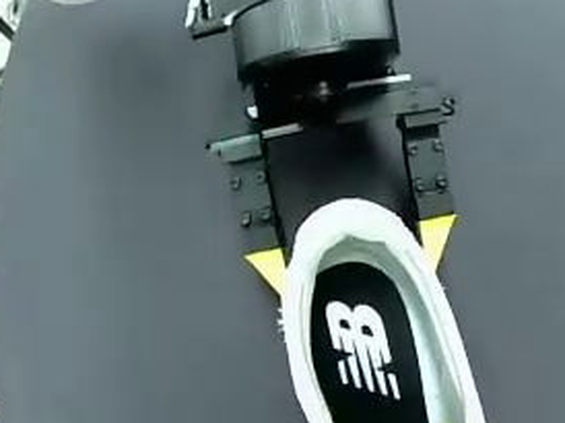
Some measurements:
1. Depth estimate for the black insole at (363, 347), please. [m] Use a full sentence.
Measured from the camera, the black insole at (363, 347) is 0.22 metres away.
2. hey which is further back, the spot at pixel (520, 69) or the spot at pixel (281, 34)
Use a full sentence.
Between the spot at pixel (281, 34) and the spot at pixel (520, 69), the one that lies farther from the camera is the spot at pixel (520, 69).
3. Camera-to-spot at pixel (178, 17) range, in m? Use a full sentence.
The camera's distance to the spot at pixel (178, 17) comes out to 0.38 metres.
4. Depth of the spot at pixel (411, 62) from the viewer, in m? Use a full sentence.
The spot at pixel (411, 62) lies at roughly 0.31 metres from the camera.
5. I'd like to know the distance between the spot at pixel (520, 69) and the black insole at (363, 347). [m] Use a full sentence.
The 3D distance between the spot at pixel (520, 69) and the black insole at (363, 347) comes to 0.25 metres.
6. please estimate depth for the spot at pixel (143, 42)
[m] Use a full sentence.
The spot at pixel (143, 42) appears at a camera distance of 0.38 metres.
7. How far away from the viewer does the spot at pixel (180, 135) sit, in m? Use a full sentence.
The depth at the spot at pixel (180, 135) is 0.34 metres.
